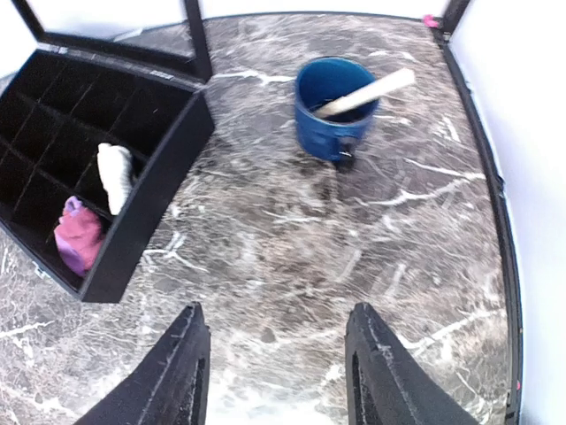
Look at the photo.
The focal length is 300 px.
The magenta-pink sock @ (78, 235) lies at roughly 27 centimeters from the camera.
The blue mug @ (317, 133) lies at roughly 29 centimeters from the camera.
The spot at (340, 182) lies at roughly 33 centimeters from the camera.
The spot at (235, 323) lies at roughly 30 centimeters from the camera.
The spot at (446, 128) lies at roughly 35 centimeters from the camera.
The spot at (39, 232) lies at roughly 31 centimeters from the camera.
